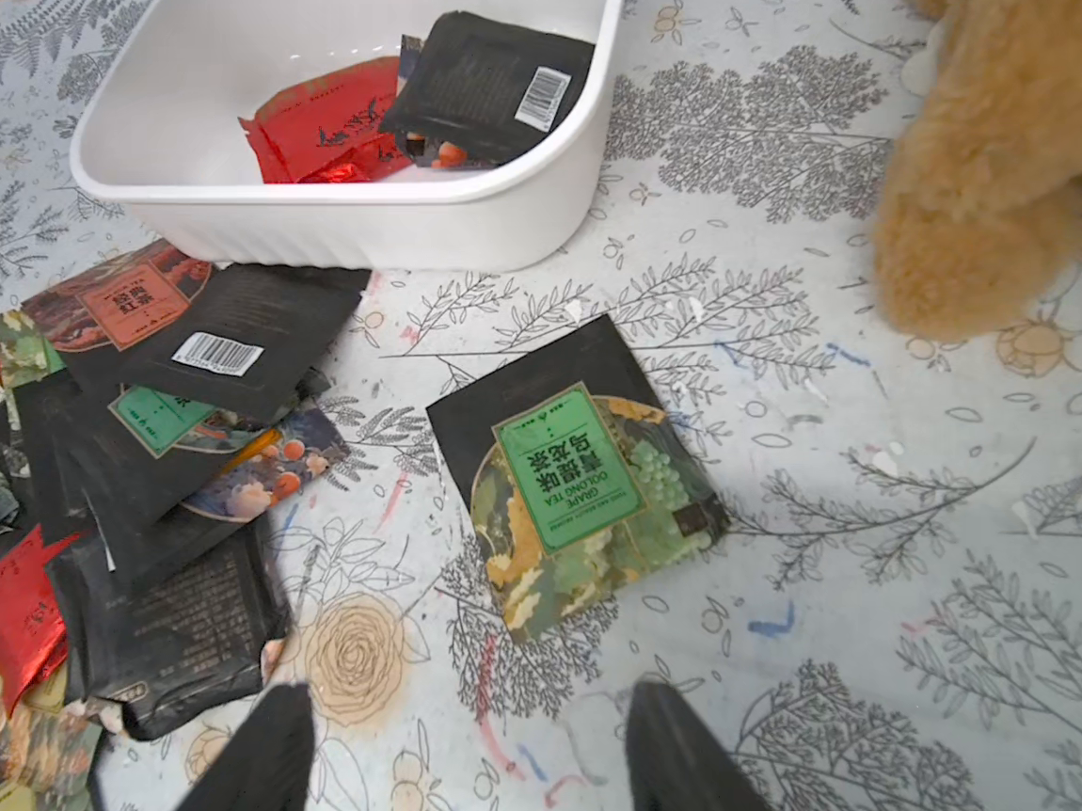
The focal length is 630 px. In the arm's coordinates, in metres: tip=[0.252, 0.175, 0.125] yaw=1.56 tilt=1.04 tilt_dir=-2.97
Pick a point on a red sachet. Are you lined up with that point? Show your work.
Red sachet: at (10, 606)
Going straight down, the gripper lands at: (580, 747)
Offset right in the picture ≈ -0.204 m
Offset up in the picture ≈ 0.041 m
Picture right, in the arm's axes = (cos(yaw), sin(yaw)) = (cos(1.56), sin(1.56)) = (0.011, 1.000)
Picture up, in the arm's axes = (-sin(yaw), cos(yaw)) = (-1.000, 0.011)
Move = offset right × picture right + offset up × picture up = -0.204 × (0.011, 1.000) + 0.041 × (-1.000, 0.011) = (-0.043, -0.204) m
Goal = tip + move = (0.252, 0.175) + (-0.043, -0.204) = (0.209, -0.029) m
Length of the move = √((-0.043)² + (-0.204)²) = 0.208 m
Lined up (within 0.02 m)? 0.208 ≥ 0.02, so no
